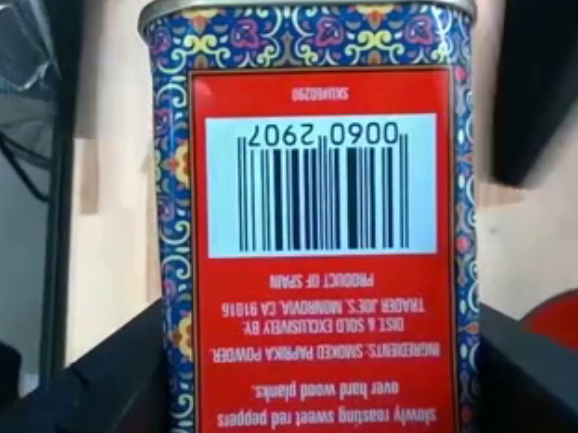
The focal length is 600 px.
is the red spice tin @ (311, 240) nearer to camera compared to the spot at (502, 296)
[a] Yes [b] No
a
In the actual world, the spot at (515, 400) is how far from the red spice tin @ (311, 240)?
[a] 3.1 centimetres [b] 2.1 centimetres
a
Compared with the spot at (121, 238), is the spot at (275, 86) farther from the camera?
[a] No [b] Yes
a
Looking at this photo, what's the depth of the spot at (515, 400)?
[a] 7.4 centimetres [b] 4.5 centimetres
a
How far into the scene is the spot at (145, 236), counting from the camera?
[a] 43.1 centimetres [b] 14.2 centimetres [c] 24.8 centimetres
a
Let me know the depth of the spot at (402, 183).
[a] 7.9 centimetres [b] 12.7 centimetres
a
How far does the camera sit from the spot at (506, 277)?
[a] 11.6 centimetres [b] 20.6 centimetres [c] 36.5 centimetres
c
